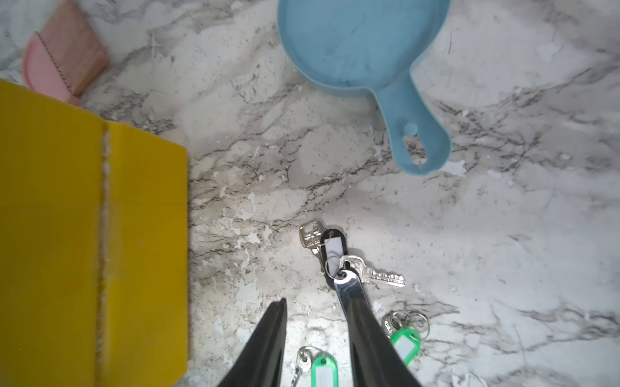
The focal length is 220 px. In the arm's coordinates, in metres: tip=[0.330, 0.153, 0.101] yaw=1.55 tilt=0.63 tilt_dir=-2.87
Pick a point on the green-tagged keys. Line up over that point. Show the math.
Green-tagged keys: pixel (324, 368)
Spot straight below the gripper: (334, 271)
Error right in the image ≈ -0.009 m
Error up in the image ≈ -0.074 m
Image right, in the arm's axes = (cos(yaw), sin(yaw)) = (cos(1.55), sin(1.55)) = (0.021, 1.000)
Image up, in the arm's axes = (-sin(yaw), cos(yaw)) = (-1.000, 0.021)
Move = error right × image right + error up × image up = -0.009 × (0.021, 1.000) + (-0.074) × (-1.000, 0.021) = (0.074, -0.011) m
Goal = tip + move = (0.330, 0.153) + (0.074, -0.011) = (0.404, 0.142) m
Length of the move = √(0.074² + (-0.011)²) = 0.075 m
Lined up to begin with (within 0.02 m)? 0.075 ≥ 0.02, so no
